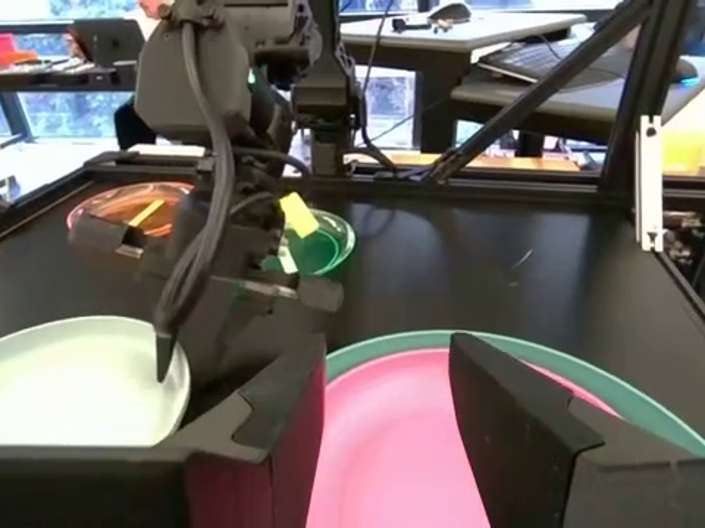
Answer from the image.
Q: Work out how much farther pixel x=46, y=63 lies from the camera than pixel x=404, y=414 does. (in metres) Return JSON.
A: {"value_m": 1.868}
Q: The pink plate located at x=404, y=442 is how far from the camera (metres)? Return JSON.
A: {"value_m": 0.272}
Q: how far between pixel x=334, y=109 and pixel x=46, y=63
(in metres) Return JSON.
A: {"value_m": 2.230}
